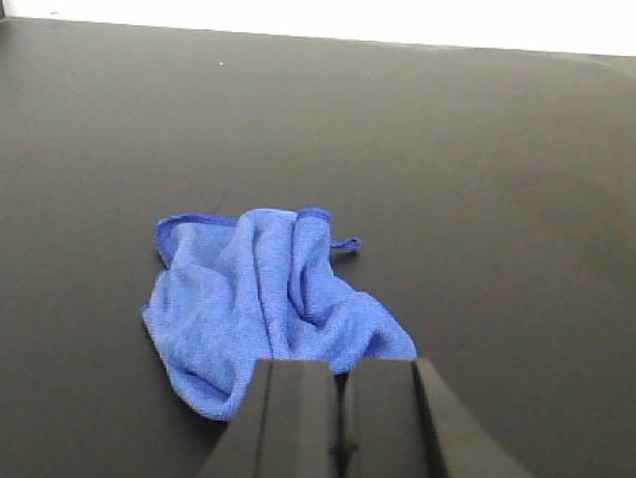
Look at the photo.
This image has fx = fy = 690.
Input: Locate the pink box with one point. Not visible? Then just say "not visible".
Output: not visible
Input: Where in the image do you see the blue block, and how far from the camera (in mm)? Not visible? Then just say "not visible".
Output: not visible
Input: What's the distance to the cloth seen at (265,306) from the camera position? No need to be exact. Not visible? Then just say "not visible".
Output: 330 millimeters
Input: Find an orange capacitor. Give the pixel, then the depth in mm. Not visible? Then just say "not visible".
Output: not visible
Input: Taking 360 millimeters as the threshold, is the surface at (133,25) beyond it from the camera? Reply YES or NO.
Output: YES
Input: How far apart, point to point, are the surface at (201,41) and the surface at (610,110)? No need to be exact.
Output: 481 millimeters
